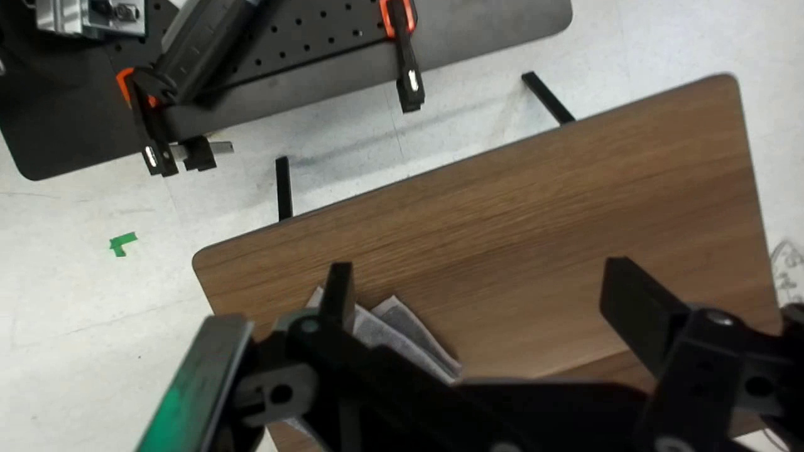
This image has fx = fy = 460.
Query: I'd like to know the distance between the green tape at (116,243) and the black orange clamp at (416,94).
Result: ~111.7 cm.
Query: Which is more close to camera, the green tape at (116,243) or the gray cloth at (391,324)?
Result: The gray cloth.
